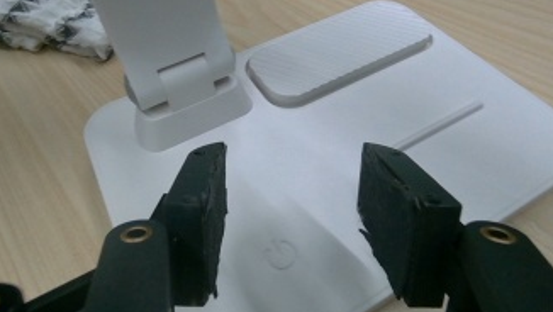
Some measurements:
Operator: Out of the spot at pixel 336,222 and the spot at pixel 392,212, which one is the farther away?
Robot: the spot at pixel 336,222
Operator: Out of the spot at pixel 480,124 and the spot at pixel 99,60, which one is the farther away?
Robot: the spot at pixel 99,60
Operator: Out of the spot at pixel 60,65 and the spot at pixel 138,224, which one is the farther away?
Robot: the spot at pixel 60,65
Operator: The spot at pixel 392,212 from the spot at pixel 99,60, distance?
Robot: 19.1 centimetres
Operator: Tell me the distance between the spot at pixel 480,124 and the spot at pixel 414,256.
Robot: 10.0 centimetres
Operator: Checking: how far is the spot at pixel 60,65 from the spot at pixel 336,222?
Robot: 18.0 centimetres
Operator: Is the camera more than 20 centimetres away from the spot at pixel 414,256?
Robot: no
